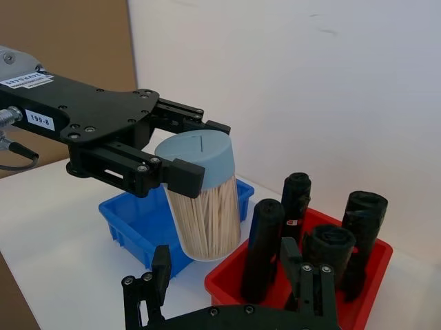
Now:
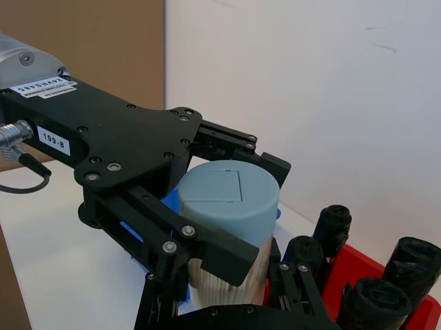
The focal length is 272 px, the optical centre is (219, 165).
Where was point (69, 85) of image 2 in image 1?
[46, 78]
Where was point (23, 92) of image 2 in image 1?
[10, 85]
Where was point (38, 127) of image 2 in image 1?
[26, 110]
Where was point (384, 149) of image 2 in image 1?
[338, 121]
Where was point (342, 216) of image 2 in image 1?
[303, 180]
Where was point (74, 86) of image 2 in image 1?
[51, 79]
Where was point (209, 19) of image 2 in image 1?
[172, 18]
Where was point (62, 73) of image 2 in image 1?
[39, 70]
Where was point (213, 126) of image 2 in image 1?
[168, 102]
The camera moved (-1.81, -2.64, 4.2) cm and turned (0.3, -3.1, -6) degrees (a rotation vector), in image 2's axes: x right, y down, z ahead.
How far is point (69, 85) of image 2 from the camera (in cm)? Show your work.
Match in image 1: (46, 78)
Lens distortion: small
Corrected for the turn = (46, 78) rotated by (-0.3, 3.1, 6) degrees = (76, 66)
Parallax in y = 66 - 85 = -19 px
Pixels from centre = 66 - 165 = -99 px
Depth = (focal length · move down - pixels from centre · move ahead) / parallax = (272 · (-2.64) - (-99) · 4.2) / (-19) = (-718.08 - (-415.8)) / (-19) = -302.28 / (-19) = 15.9 cm
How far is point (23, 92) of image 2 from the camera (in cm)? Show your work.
Match in image 1: (10, 85)
Lens distortion: small
Corrected for the turn = (10, 85) rotated by (-0.3, 3.1, 6) degrees = (42, 70)
Parallax in y = 70 - 92 = -22 px
Pixels from centre = 70 - 165 = -95 px
Depth = (focal length · move down - pixels from centre · move ahead) / parallax = (272 · (-2.64) - (-95) · 4.2) / (-22) = (-718.08 - (-399)) / (-22) = -319.08 / (-22) = 14.5 cm
